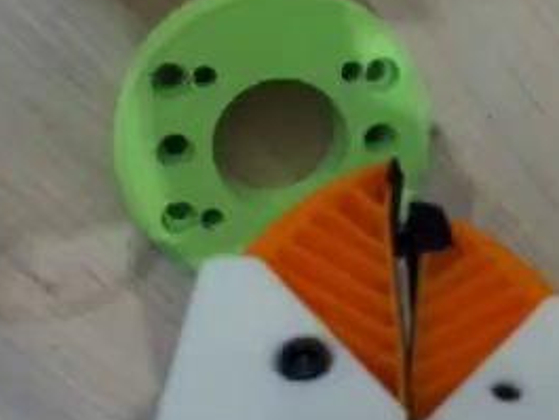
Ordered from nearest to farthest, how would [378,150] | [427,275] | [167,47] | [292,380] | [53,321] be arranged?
[292,380] < [427,275] < [167,47] < [378,150] < [53,321]

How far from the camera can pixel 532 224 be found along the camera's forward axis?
0.854ft

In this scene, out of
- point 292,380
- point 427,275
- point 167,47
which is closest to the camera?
point 292,380

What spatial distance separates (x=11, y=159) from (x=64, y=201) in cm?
1.8

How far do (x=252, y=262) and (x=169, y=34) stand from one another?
70mm

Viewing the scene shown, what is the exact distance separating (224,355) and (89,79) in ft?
0.35

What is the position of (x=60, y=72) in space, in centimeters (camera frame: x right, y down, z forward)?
(-5.9, -3.8, 21.9)

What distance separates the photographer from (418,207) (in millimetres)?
181

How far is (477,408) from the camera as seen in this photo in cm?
13.6

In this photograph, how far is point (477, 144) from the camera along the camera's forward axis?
9.71 inches

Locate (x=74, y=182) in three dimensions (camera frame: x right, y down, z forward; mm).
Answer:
(-57, -8, 230)

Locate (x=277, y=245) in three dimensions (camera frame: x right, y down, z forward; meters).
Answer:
(0.000, 0.008, 0.171)

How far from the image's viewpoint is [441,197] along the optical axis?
0.25m

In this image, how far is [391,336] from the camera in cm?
15.2

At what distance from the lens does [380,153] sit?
0.726 ft

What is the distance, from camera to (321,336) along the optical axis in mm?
148

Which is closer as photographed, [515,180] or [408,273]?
[408,273]

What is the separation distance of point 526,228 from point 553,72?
55mm

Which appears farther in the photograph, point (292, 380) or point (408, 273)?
point (408, 273)

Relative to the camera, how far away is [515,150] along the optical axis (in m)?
0.25

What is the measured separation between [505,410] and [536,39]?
0.14 metres

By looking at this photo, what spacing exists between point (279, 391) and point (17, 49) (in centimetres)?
12.8

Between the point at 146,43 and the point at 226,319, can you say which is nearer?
the point at 226,319
